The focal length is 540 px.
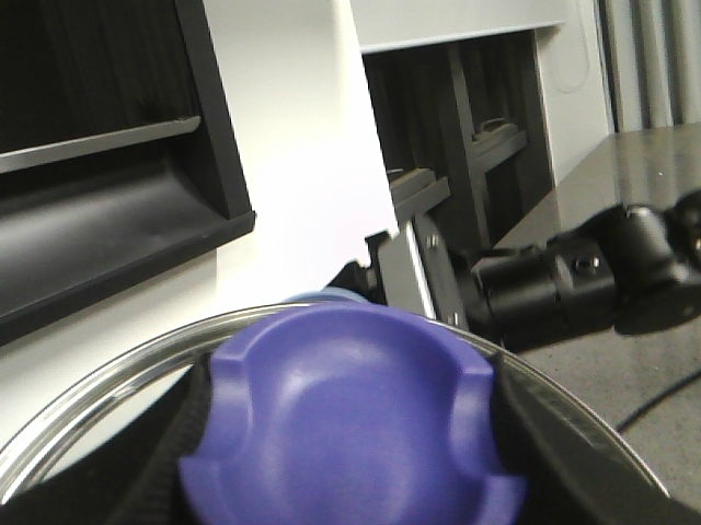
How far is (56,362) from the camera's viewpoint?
491 mm

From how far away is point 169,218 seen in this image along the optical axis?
1.759 feet

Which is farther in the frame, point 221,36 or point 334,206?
point 334,206

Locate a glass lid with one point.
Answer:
(100, 394)

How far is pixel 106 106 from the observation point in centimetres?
49.2

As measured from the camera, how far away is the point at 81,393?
6.21 inches

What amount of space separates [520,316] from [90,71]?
1.381ft

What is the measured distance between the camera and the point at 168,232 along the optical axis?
0.526 meters

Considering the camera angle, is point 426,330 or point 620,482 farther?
point 426,330

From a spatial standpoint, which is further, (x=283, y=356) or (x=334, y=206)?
(x=334, y=206)

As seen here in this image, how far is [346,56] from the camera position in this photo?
2.763 feet

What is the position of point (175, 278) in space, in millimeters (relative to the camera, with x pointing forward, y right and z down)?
(590, -192, 44)

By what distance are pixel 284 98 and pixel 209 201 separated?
0.226m

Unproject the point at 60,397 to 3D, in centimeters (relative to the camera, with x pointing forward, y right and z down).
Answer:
(15.5, -8.3, 4.6)

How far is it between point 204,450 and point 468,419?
0.146 ft

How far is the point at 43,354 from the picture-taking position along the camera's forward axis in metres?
0.483

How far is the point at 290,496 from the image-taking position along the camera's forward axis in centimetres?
8.6
